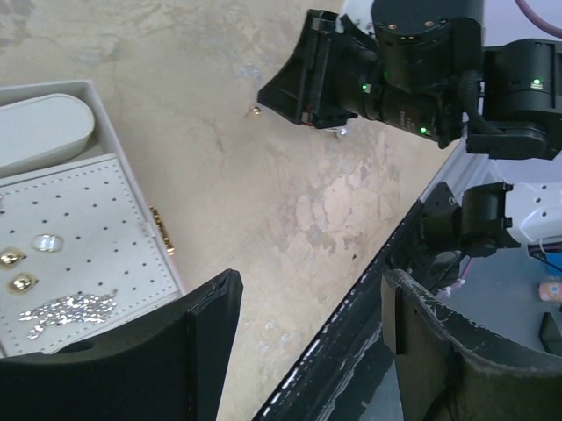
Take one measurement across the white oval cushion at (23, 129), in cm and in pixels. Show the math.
Physical span ≈ 4.0 cm
Edge pixels: (17, 102), (32, 169)
Span in the image = √((32 − 17)² + (169 − 102)²) = 69 px
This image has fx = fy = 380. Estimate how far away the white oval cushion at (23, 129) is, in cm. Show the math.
Depth = focal length × physical span / span in the image = 380 × 4.0 / 69 = 22.0 cm
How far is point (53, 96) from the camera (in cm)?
23.3
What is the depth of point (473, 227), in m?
0.476
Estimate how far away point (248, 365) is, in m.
0.378
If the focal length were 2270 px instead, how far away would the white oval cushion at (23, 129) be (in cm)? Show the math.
Depth = focal length × physical span / span in the image = 2270 × 4.0 / 69 = 131.6 cm
